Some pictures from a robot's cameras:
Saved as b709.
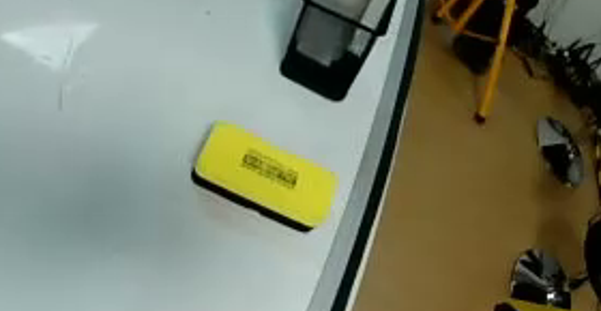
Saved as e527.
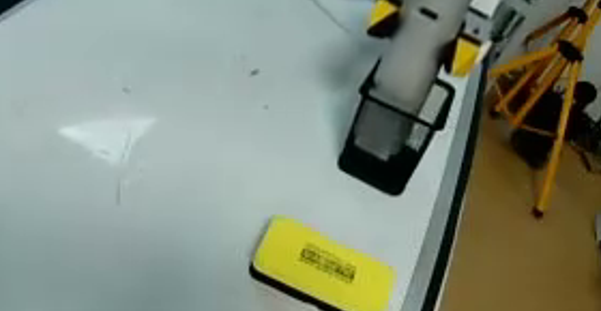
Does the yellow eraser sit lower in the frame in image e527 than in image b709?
Yes.

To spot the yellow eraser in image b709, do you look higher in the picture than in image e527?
Yes.

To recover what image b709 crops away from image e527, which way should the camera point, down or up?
Up.

